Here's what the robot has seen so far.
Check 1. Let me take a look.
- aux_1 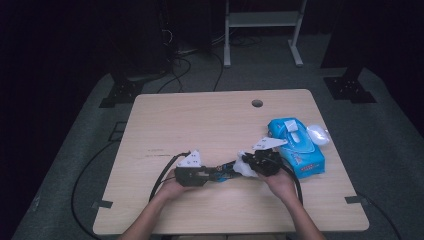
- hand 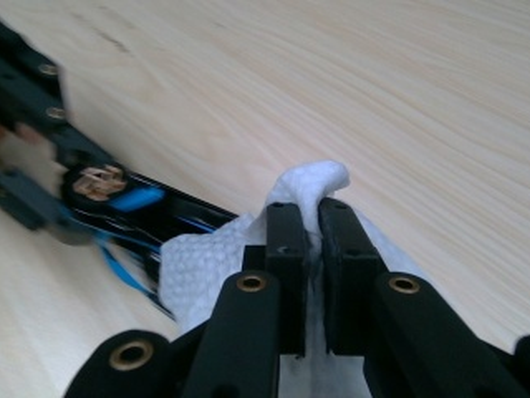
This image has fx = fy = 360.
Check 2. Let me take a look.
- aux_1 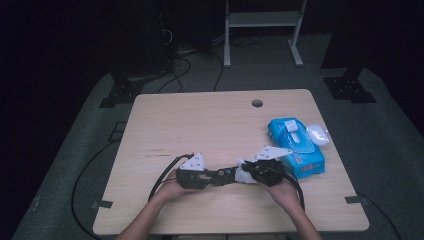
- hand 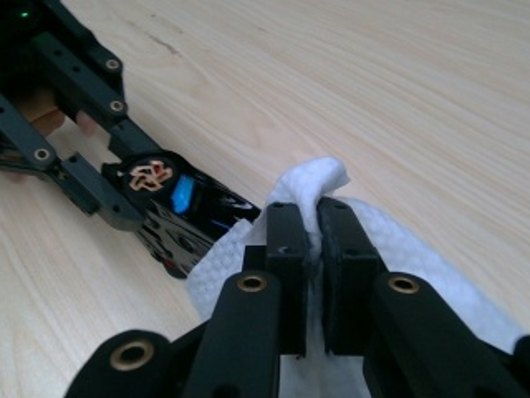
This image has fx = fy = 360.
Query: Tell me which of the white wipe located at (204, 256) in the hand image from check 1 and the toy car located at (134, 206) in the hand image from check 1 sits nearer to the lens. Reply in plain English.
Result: The white wipe, it seems.
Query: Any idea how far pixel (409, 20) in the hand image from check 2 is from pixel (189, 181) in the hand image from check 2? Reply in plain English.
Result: The distance is about 30.3 centimetres.
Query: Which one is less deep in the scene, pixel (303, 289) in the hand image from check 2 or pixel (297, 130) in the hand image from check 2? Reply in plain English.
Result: Pixel (303, 289) in the hand image from check 2 is in front.
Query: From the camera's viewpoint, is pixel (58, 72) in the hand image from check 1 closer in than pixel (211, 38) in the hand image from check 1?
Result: yes
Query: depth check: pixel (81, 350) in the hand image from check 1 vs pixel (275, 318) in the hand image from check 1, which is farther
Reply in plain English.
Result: Looks like pixel (81, 350) in the hand image from check 1.
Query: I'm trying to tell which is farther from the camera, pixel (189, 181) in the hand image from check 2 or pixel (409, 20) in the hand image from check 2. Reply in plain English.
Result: Pixel (409, 20) in the hand image from check 2 is the more distant one.
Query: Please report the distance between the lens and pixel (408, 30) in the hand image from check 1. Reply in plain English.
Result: It's 31.2 centimetres away.
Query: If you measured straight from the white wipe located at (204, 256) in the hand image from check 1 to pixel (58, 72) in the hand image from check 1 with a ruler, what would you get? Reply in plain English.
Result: About 12.3 centimetres, straight-line.
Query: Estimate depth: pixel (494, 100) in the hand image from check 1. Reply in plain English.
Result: 25.5 centimetres, roughly.
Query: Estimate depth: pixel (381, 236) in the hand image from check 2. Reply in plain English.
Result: The camera is 10.0 centimetres from pixel (381, 236) in the hand image from check 2.
